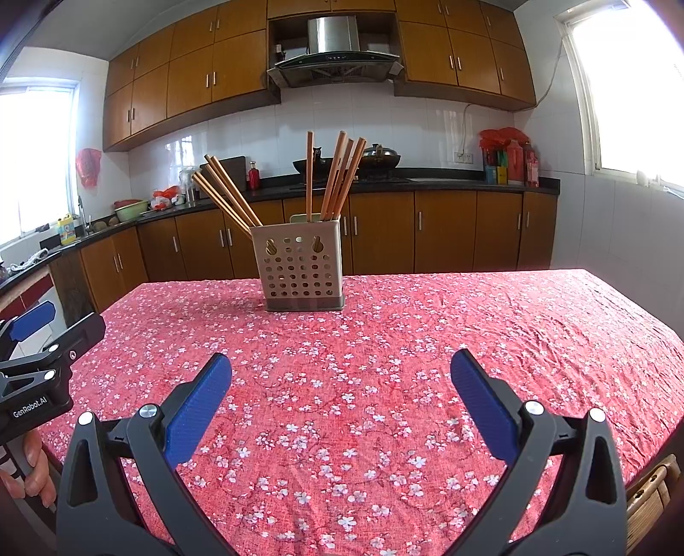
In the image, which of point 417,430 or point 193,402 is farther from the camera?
point 417,430

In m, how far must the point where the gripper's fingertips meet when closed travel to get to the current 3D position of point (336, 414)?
0.14

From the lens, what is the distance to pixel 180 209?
151.2 cm

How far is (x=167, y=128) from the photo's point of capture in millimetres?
1583

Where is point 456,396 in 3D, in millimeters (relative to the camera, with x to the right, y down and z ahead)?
(118, 120, 232)

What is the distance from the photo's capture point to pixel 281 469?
0.17 m

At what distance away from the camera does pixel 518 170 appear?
59.65 inches

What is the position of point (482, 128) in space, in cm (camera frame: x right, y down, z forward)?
(120.9, -128.0, 175.3)

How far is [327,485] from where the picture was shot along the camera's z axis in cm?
15.8

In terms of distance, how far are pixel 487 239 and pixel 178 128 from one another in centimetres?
260.3

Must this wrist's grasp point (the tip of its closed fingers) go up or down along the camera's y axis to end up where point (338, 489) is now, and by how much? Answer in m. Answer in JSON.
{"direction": "down", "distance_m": 0.125}

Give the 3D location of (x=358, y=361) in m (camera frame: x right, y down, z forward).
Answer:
(0.020, 0.098, 0.302)

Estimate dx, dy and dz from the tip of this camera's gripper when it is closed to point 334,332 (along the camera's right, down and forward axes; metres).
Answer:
(-0.010, 0.039, 0.233)

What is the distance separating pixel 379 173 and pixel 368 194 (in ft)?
1.00

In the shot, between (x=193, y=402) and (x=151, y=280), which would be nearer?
(x=193, y=402)

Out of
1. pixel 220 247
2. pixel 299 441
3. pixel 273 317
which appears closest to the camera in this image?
pixel 299 441

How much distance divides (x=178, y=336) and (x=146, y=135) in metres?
2.27

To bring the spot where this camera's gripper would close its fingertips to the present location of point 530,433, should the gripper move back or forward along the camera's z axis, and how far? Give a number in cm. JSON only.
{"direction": "back", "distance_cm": 8.0}

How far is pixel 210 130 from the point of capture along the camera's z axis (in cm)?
177.3

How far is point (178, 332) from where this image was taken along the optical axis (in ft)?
1.21

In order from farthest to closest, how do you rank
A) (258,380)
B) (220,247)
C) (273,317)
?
(220,247) → (273,317) → (258,380)

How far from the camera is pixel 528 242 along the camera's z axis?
1523mm

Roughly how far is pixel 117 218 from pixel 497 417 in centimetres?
264.7

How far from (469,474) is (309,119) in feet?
7.09

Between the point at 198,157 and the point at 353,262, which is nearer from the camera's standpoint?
the point at 353,262

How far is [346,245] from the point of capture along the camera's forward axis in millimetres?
1560

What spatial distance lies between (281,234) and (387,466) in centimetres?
31.9
